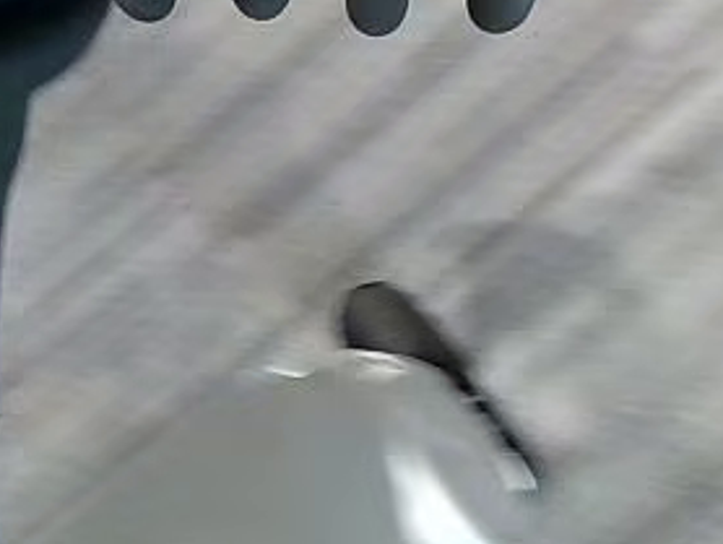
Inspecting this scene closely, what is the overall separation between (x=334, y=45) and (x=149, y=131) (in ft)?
0.503

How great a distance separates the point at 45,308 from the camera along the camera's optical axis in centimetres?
61.1

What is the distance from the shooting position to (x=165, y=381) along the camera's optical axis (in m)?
0.599

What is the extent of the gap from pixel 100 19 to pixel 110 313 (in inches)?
22.23

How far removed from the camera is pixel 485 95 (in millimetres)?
578

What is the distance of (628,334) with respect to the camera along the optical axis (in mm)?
566

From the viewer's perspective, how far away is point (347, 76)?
588 mm

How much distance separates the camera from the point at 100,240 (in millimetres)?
606

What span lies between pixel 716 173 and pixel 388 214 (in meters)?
0.220

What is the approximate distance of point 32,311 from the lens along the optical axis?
61.2 cm

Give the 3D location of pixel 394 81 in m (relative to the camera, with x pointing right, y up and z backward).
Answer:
(0.023, 0.138, -0.585)

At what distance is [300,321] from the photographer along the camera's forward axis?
589 millimetres

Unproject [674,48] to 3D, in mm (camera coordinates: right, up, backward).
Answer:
(213, 153, -561)

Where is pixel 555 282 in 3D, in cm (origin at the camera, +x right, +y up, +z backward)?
(13.2, -0.6, -57.1)

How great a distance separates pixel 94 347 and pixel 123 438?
7.0cm

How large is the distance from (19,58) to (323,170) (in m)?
0.535

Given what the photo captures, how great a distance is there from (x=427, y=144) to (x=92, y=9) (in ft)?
1.727

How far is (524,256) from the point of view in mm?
574
